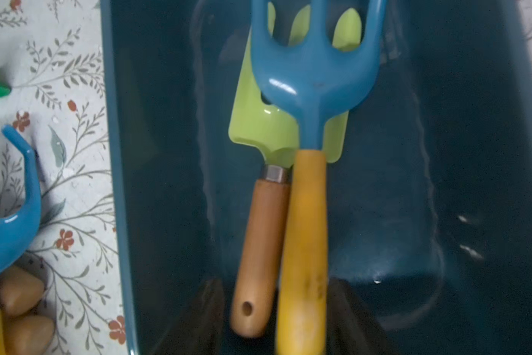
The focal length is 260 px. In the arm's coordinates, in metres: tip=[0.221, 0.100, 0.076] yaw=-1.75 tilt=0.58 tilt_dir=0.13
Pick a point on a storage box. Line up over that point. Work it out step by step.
Storage box: at (117, 170)
Going straight down, the gripper lands at: (277, 291)
Error right in the image ≈ -0.071 m
Error up in the image ≈ 0.042 m
Image right, in the arm's axes = (cos(yaw), sin(yaw)) = (cos(-1.75), sin(-1.75)) = (-0.178, -0.984)
Image up, in the arm's axes = (-sin(yaw), cos(yaw)) = (0.984, -0.178)
Move = error right * image right + error up * image up = -0.071 * (-0.178, -0.984) + 0.042 * (0.984, -0.178) = (0.054, 0.062) m
New position = tip + move = (0.221, 0.100) + (0.054, 0.062) = (0.275, 0.162) m
Distance to move = sqrt(0.054^2 + 0.062^2) = 0.082 m
Already lined up (within 0.02 m)? 0.082 >= 0.02, so no
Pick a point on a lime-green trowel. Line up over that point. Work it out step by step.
Lime-green trowel: at (254, 124)
Going straight down, the gripper lands at: (277, 291)
Error right in the image ≈ -0.024 m
Error up in the image ≈ 0.071 m
Image right, in the arm's axes = (cos(yaw), sin(yaw)) = (cos(-1.75), sin(-1.75)) = (-0.178, -0.984)
Image up, in the arm's axes = (-sin(yaw), cos(yaw)) = (0.984, -0.178)
Move = error right * image right + error up * image up = -0.024 * (-0.178, -0.984) + 0.071 * (0.984, -0.178) = (0.074, 0.011) m
New position = tip + move = (0.221, 0.100) + (0.074, 0.011) = (0.295, 0.111) m
Distance to move = sqrt(0.074^2 + 0.011^2) = 0.075 m
Already lined up (within 0.02 m)? 0.075 >= 0.02, so no
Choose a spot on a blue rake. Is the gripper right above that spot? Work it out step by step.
Blue rake: at (310, 83)
Going straight down, the gripper lands at: (277, 291)
Error right in the image ≈ 0.012 m
Error up in the image ≈ 0.083 m
Image right, in the arm's axes = (cos(yaw), sin(yaw)) = (cos(-1.75), sin(-1.75)) = (-0.178, -0.984)
Image up, in the arm's axes = (-sin(yaw), cos(yaw)) = (0.984, -0.178)
Move = error right * image right + error up * image up = 0.012 * (-0.178, -0.984) + 0.083 * (0.984, -0.178) = (0.080, -0.027) m
New position = tip + move = (0.221, 0.100) + (0.080, -0.027) = (0.301, 0.073) m
Distance to move = sqrt(0.080^2 + (-0.027)^2) = 0.084 m
Lined up (within 0.02 m)? 0.084 >= 0.02, so no
